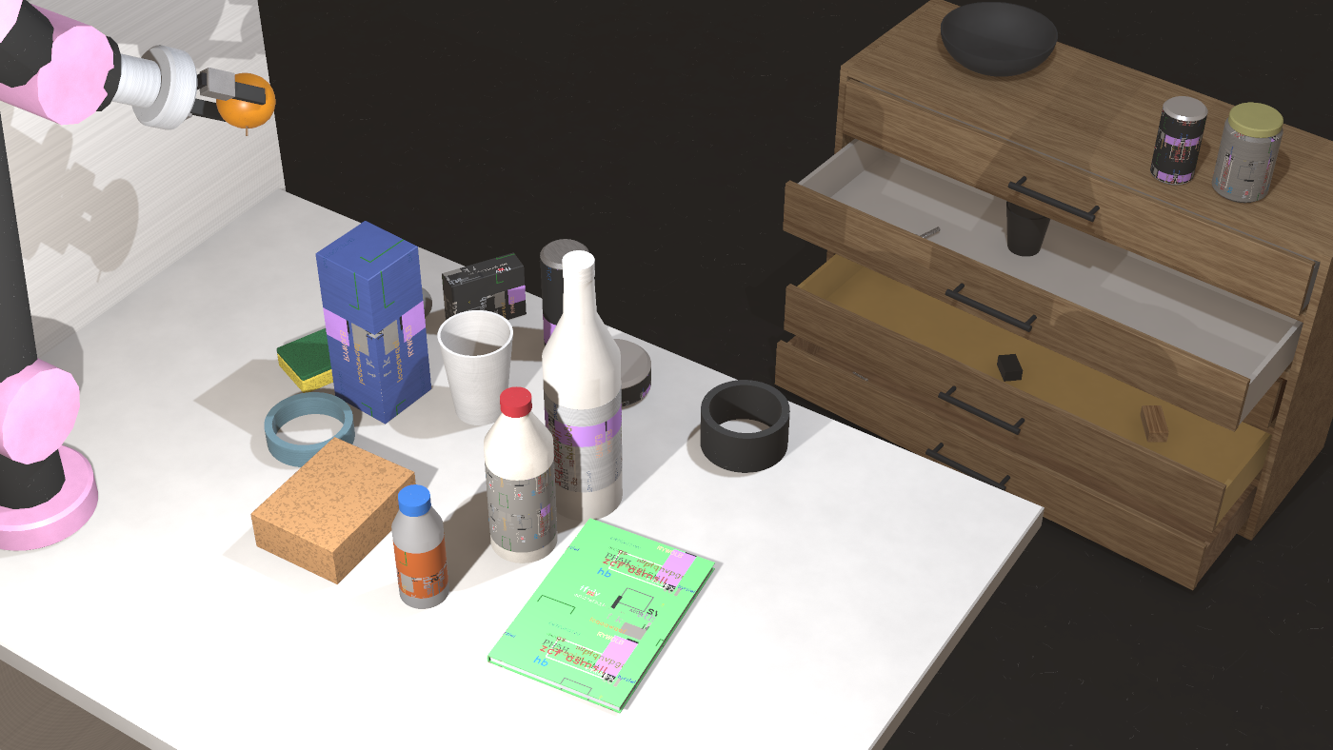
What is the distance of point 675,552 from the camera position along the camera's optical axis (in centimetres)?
191.0

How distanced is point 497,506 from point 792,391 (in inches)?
63.42

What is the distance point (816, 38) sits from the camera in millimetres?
4400

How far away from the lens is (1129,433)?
318.5cm

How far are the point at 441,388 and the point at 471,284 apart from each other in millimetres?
125

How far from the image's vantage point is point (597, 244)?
3.79 meters

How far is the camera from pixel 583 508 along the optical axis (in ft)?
6.38

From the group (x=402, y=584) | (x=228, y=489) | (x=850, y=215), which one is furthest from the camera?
(x=850, y=215)

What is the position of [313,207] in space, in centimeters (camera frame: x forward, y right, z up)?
(237.1, -43.3, 20.6)

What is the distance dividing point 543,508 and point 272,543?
0.896 ft

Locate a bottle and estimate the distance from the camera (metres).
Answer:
(420, 549), 1.811 metres

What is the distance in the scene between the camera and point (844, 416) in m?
3.38

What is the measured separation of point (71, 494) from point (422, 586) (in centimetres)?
38.1

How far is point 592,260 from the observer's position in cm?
179.0

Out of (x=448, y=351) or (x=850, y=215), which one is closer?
(x=448, y=351)

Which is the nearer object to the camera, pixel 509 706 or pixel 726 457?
pixel 509 706

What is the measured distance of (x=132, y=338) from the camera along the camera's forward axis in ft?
7.13

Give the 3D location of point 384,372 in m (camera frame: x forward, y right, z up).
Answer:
(2.025, -0.296, 0.002)
